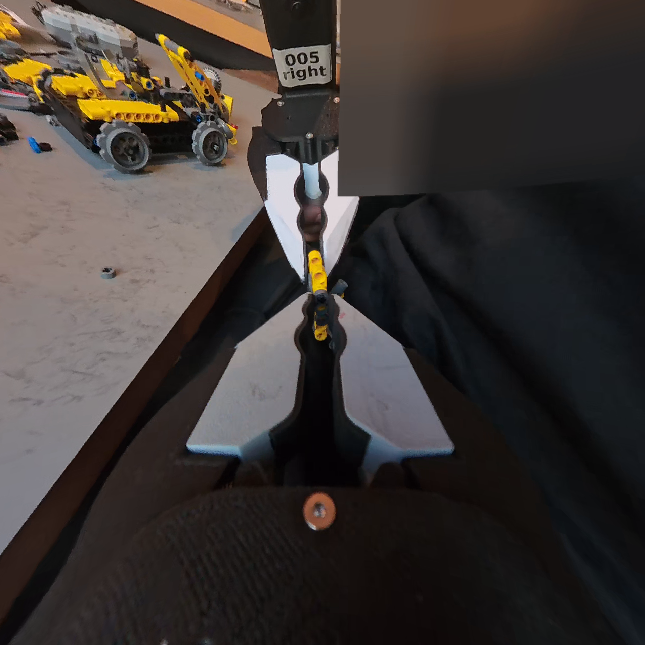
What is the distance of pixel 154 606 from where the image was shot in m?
0.040

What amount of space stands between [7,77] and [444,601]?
491mm

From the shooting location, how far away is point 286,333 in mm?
102

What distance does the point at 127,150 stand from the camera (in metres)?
0.229

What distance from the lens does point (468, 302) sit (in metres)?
0.118

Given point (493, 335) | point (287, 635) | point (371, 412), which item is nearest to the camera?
point (287, 635)

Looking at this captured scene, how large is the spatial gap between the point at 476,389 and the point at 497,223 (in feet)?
0.235

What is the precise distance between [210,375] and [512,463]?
0.271ft

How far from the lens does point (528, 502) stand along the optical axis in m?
0.055

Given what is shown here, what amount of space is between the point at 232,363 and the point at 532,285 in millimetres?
109

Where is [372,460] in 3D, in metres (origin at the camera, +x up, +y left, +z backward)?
(-0.035, -0.013, -0.069)

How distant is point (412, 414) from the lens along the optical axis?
0.072m

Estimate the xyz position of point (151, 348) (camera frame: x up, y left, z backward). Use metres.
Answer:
(-0.014, 0.095, -0.150)

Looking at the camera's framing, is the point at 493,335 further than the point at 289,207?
No

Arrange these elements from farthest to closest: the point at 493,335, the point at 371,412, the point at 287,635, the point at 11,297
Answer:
the point at 11,297
the point at 493,335
the point at 371,412
the point at 287,635

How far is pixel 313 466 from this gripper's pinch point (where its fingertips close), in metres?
0.097

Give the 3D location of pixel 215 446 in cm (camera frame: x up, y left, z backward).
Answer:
(-3.0, 2.6, -6.4)

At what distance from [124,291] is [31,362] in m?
0.056

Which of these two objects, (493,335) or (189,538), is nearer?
(189,538)

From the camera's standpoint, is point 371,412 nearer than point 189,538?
No

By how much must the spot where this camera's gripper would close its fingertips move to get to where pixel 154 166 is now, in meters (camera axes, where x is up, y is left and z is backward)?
(0.137, 0.163, -0.111)

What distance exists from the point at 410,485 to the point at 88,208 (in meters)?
0.271

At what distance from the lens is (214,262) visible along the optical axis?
20.4cm

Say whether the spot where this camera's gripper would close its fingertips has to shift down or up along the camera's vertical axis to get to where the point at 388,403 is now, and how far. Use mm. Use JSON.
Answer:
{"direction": "down", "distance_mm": 38}

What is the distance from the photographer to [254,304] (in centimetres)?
27.9

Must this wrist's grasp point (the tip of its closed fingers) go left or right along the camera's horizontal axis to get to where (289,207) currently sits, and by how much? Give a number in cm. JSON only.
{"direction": "left", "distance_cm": 2.2}

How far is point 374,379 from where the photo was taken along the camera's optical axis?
0.083 m
